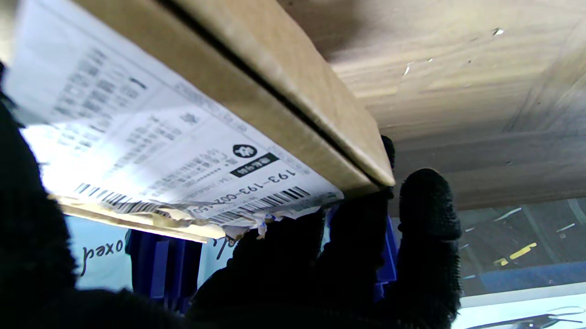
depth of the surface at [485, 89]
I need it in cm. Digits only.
16.2

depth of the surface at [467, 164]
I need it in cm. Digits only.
27.1

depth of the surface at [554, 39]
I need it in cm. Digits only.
13.0

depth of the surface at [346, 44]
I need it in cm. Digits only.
12.4

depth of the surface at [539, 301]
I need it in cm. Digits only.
40.5

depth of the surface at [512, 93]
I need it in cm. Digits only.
16.8

